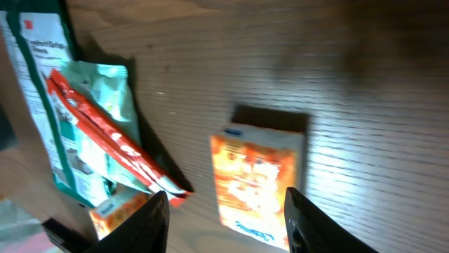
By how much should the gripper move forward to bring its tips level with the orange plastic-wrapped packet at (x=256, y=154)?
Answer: Approximately 0.035 meters
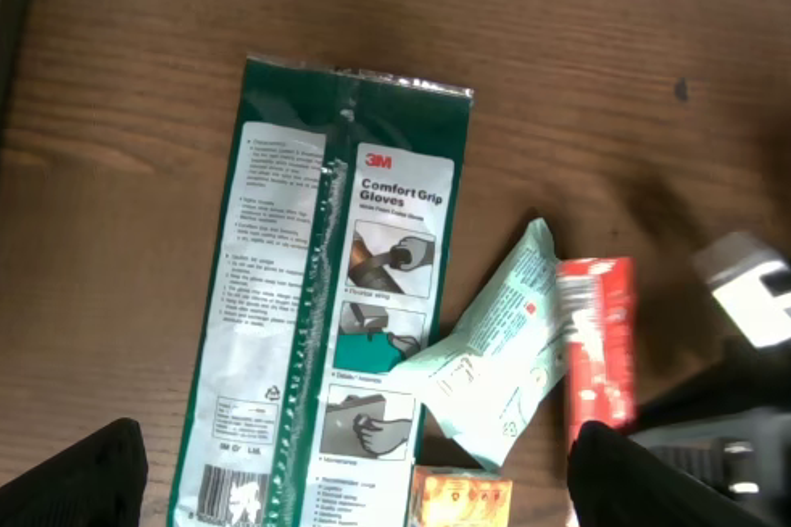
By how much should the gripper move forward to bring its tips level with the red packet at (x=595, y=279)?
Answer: Approximately 0.178 meters
